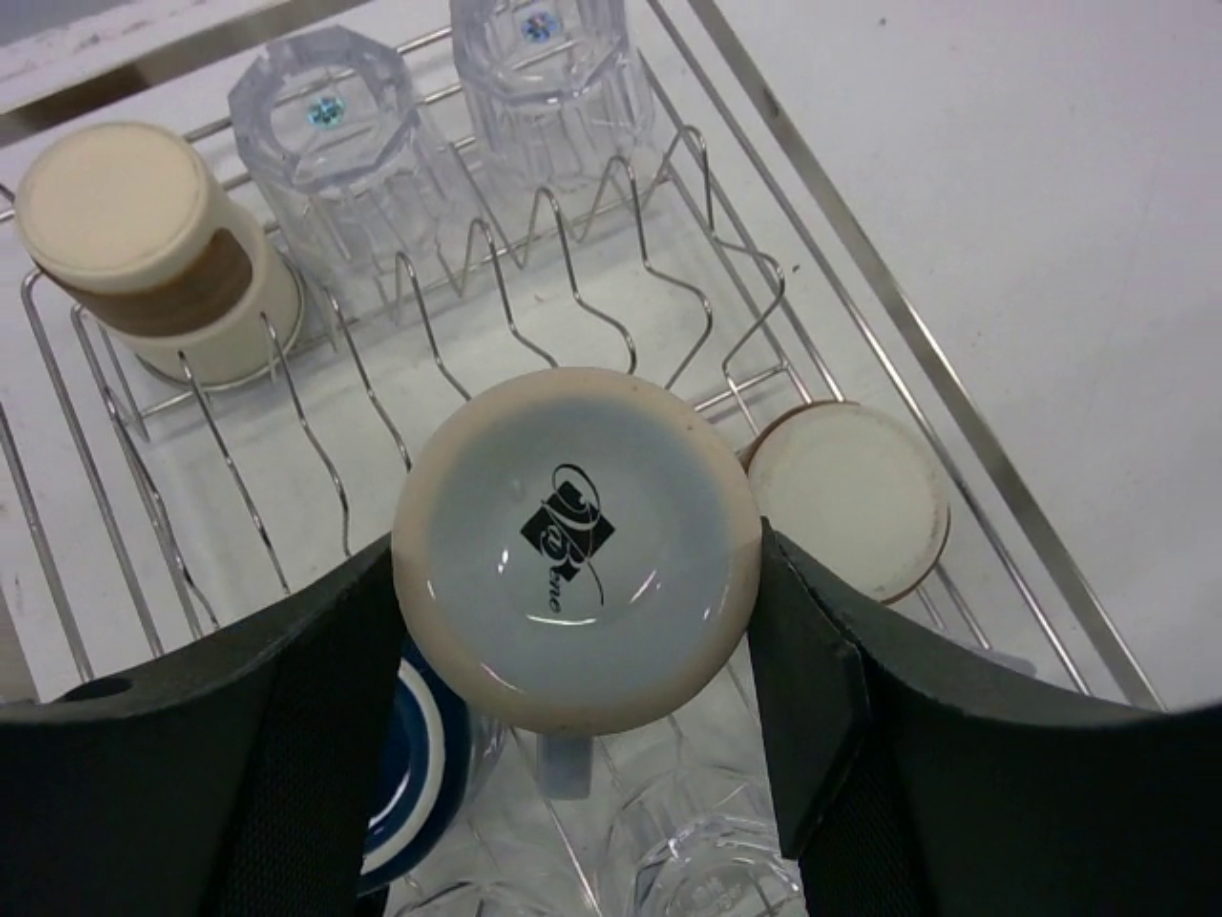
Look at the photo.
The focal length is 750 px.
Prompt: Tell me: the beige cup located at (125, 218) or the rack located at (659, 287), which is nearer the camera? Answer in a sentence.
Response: Of the rack located at (659, 287) and the beige cup located at (125, 218), the one nearer the lens is the beige cup.

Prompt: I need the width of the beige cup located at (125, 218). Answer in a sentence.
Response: The real width of the beige cup located at (125, 218) is roughly 0.064 m.

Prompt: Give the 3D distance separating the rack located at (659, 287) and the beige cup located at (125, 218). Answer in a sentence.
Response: The segment joining the rack located at (659, 287) and the beige cup located at (125, 218) has a length of 0.220 m.

